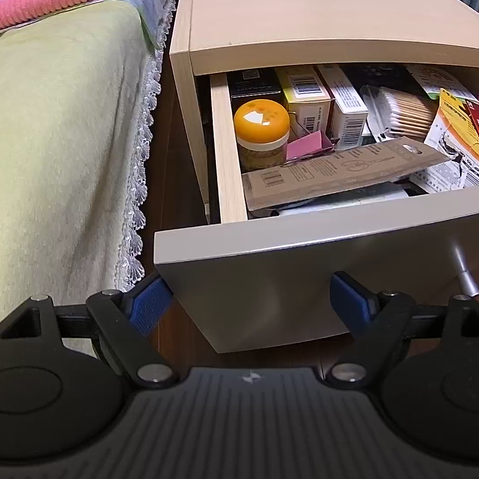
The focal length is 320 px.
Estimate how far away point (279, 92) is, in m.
0.262
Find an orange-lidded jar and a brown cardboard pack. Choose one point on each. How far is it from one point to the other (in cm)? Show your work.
Orange-lidded jar: at (260, 121), depth ≈ 23.8 cm
Brown cardboard pack: at (361, 167), depth ≈ 22.2 cm
Difference in the image plane ≈ 8.0 cm
Depth difference = 23.8 - 22.2 = 1.6 cm
Straight-line distance = sqrt(difference in the image plane^2 + depth difference^2) = sqrt(8.0^2 + 1.6^2) = 8.2 cm
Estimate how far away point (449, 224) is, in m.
0.116
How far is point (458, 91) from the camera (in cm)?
29.1
